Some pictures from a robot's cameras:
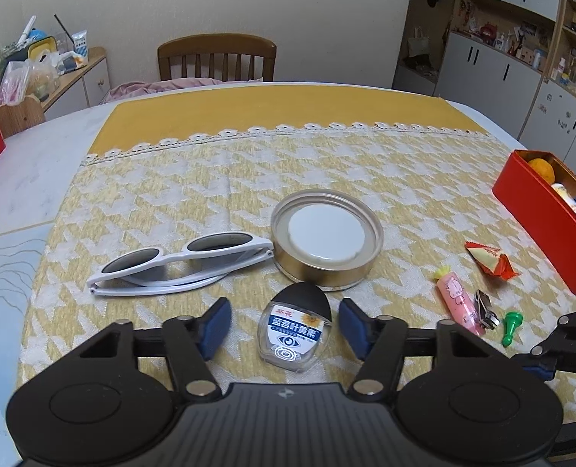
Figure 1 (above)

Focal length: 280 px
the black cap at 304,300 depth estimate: 158 millimeters
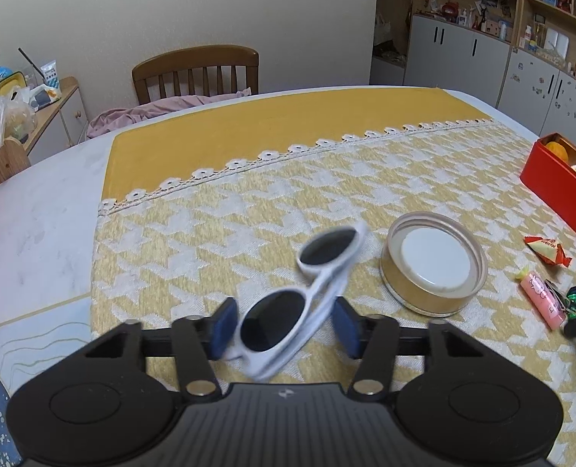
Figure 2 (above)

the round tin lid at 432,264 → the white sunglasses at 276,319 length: 107 millimeters
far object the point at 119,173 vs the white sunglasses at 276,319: The point at 119,173
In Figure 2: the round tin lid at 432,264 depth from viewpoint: 170 millimeters
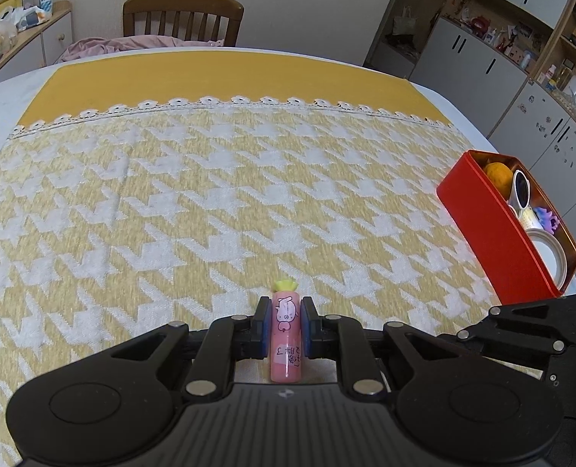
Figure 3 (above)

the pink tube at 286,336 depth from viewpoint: 136 millimeters
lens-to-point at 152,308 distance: 153 millimeters
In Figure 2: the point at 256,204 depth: 239 millimeters
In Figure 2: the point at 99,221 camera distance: 223 millimeters
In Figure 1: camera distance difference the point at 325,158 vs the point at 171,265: 111 millimeters
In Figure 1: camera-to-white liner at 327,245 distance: 185 millimeters
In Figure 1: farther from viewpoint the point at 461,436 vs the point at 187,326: The point at 187,326
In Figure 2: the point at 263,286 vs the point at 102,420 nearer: The point at 102,420
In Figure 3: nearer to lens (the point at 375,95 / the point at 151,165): The point at 151,165
